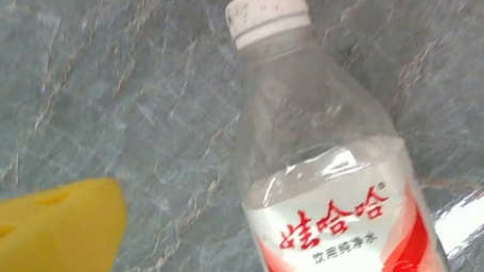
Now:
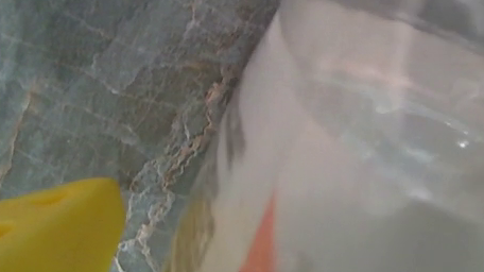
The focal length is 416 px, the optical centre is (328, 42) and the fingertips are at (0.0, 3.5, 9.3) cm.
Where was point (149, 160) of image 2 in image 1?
[171, 220]
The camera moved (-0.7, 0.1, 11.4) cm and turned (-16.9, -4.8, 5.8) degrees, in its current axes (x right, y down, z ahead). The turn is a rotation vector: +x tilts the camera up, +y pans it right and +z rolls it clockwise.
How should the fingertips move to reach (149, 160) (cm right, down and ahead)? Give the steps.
In image 1: (171, 220)
Lens distortion: small
With the camera's turn undone = (171, 220) rotated by (16.9, 4.8, -5.8) degrees = (231, 97)
Disparity in x = 231 - 149 = 82 px
Pixels from centre = 231 - 328 = -97 px
Depth = (focal length * move right - pixels from centre * move ahead) / disparity = (416 * (-0.7) - (-97) * 11.4) / 82 = (-291.2 - (-1105.8)) / 82 = 814.6 / 82 = 9.9 cm
Right of the camera = (x - centre x) * depth / focal length = (149 - 328) * 9.9 / 416 = -4.3 cm
Down from the camera = (y - centre y) * depth / focal length = (160 - 42) * 9.9 / 416 = 2.8 cm
From the fingertips = (right, down, depth) - fingertips = (-4.3, 2.8, 9.9) - (0.0, 3.5, 9.3) = (-4.3, -0.7, 0.6) cm
Is that point where the fingertips would close? maybe
